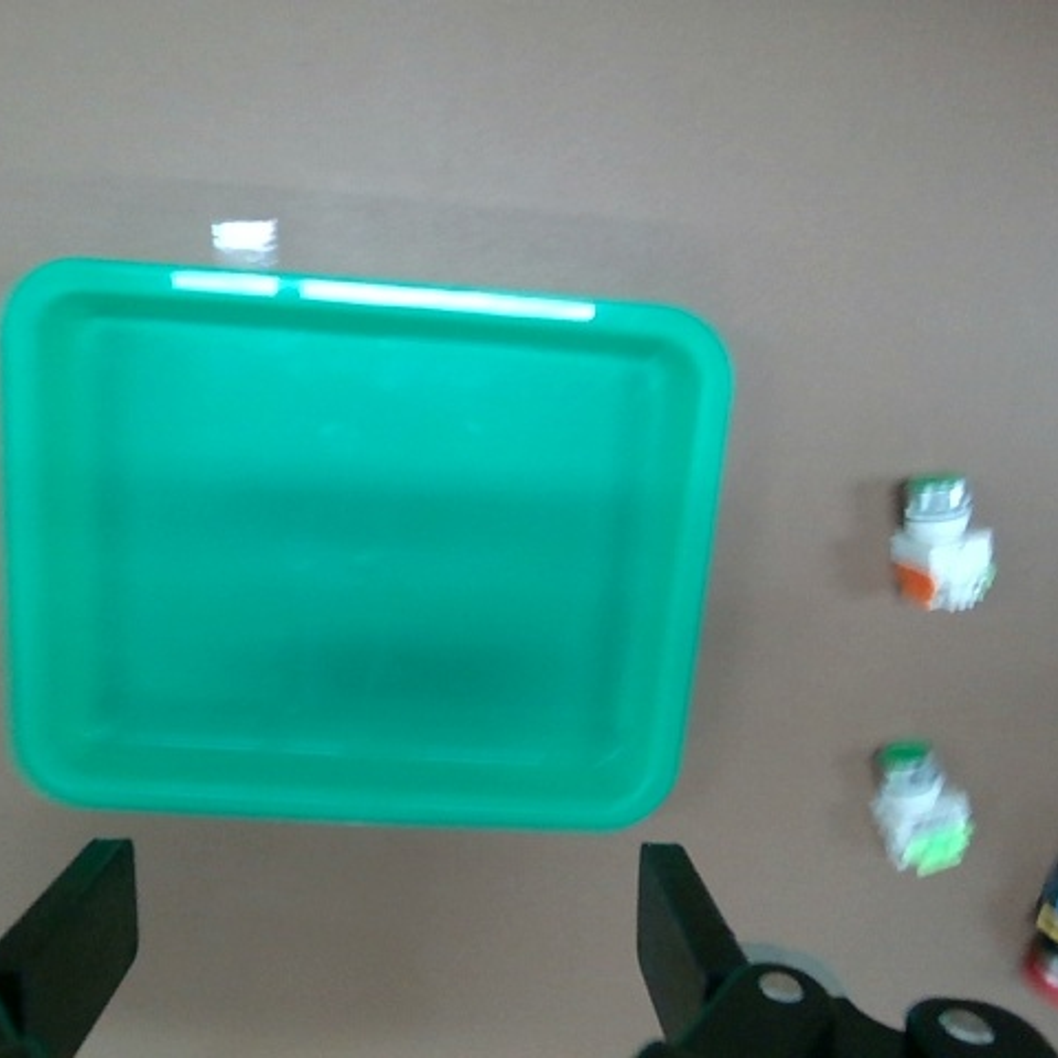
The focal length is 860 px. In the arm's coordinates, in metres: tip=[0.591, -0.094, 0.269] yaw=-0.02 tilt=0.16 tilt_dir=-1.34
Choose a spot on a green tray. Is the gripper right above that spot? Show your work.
Green tray: at (360, 545)
Where the gripper would land: (401, 535)
Gap right in the image ~ -0.020 m
Gap up in the image ~ -0.004 m
Image right, in the arm's axes = (cos(yaw), sin(yaw)) = (cos(-0.02), sin(-0.02)) = (1.000, -0.020)
Image up, in the arm's axes = (-sin(yaw), cos(yaw)) = (0.020, 1.000)
Move = gap right * image right + gap up * image up = -0.020 * (1.000, -0.020) + (-0.004) * (0.020, 1.000) = (-0.020, -0.004) m
Goal = tip + move = (0.591, -0.094) + (-0.020, -0.004) = (0.571, -0.098) m
Length of the move = sqrt((-0.020)**2 + (-0.004)**2) = 0.02040 m
Lined up (within 0.02 m)? 0.02040 >= 0.02, so no
